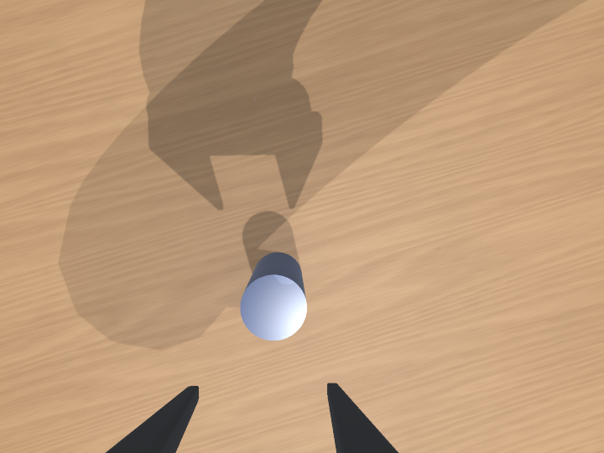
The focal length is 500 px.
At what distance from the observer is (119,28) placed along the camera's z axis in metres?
0.303

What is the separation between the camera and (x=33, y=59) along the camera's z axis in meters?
0.303

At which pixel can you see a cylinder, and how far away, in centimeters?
(274, 298), 22.8 centimeters

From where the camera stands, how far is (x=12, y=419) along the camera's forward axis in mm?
318

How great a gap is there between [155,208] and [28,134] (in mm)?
89

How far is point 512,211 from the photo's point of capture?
317 mm

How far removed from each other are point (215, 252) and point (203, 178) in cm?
4.7

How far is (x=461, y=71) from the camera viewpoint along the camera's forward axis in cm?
31.0

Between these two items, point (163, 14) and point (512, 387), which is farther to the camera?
point (512, 387)

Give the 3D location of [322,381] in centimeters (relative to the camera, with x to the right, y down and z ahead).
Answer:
(1.3, 10.0, 32.1)

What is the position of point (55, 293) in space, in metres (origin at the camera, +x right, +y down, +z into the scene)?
(-0.155, 0.042, 0.313)

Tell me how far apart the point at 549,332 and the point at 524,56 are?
0.177 metres

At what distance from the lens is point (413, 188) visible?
314mm

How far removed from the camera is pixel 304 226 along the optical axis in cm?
31.4

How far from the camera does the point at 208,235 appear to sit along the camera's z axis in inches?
12.33

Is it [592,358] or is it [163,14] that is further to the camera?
[592,358]

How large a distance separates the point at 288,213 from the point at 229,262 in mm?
49
